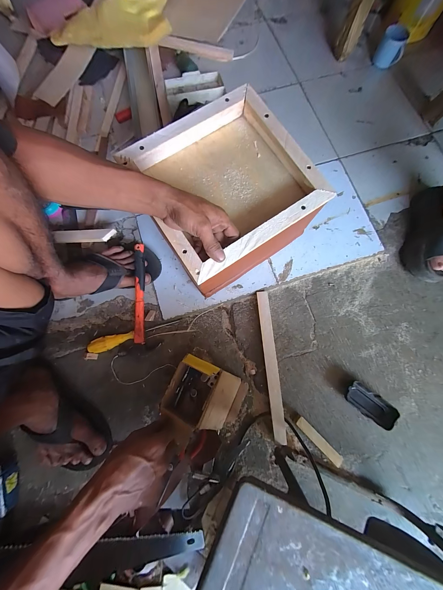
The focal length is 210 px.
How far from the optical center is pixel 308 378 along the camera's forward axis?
48.1 cm

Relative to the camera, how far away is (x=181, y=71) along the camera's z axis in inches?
24.43

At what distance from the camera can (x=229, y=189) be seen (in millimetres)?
403

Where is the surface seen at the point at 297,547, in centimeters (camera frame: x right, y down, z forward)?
(7.8, 26.0, 21.4)

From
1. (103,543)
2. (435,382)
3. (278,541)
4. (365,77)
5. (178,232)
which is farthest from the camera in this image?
(365,77)

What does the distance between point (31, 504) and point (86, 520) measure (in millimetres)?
314

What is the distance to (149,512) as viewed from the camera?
40.5 centimetres

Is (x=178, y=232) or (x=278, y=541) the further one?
(x=178, y=232)

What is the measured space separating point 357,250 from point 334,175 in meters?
0.23

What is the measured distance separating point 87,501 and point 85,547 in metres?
0.04

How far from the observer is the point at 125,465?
0.942ft

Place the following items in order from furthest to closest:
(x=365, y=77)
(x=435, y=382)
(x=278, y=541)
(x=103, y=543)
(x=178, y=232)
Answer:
1. (x=365, y=77)
2. (x=435, y=382)
3. (x=103, y=543)
4. (x=178, y=232)
5. (x=278, y=541)

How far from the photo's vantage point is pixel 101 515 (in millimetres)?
260

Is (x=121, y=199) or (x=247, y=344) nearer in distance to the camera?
(x=121, y=199)

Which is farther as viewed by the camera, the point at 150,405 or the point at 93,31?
the point at 93,31

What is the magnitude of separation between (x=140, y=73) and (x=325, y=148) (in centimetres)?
56.8

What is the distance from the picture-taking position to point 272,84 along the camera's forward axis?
0.67m

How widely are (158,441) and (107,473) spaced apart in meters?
0.07

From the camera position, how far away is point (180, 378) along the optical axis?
1.485 feet

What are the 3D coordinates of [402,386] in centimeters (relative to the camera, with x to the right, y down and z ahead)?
(41.3, 20.8, 47.6)

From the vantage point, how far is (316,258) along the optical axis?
1.763 feet

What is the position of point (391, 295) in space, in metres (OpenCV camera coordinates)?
(0.435, 0.000, 0.534)

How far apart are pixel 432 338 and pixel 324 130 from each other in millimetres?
639
